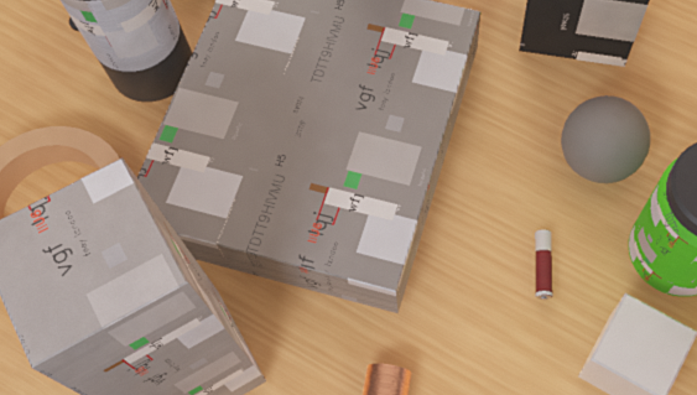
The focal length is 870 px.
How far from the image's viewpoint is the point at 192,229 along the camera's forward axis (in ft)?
1.749

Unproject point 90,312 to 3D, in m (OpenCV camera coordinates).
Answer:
(-0.104, 0.047, 0.361)

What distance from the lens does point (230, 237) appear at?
1.736 feet

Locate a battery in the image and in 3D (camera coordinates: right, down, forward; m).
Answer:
(544, 264), at (0.123, 0.042, 0.541)

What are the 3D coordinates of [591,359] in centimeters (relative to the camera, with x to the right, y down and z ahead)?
(13.7, 9.1, 48.0)

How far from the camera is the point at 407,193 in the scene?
1.742 feet

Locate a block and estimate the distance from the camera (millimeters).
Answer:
(638, 354), 477 millimeters

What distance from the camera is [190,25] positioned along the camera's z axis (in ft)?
2.132

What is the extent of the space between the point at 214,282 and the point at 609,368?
252 millimetres

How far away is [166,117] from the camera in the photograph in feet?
1.860

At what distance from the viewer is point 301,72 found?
0.573 metres

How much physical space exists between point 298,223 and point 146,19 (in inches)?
6.28

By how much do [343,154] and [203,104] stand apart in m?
0.098

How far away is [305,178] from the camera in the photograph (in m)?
0.541

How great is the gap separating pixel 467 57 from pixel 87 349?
316 millimetres

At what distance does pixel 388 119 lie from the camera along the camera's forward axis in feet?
1.815
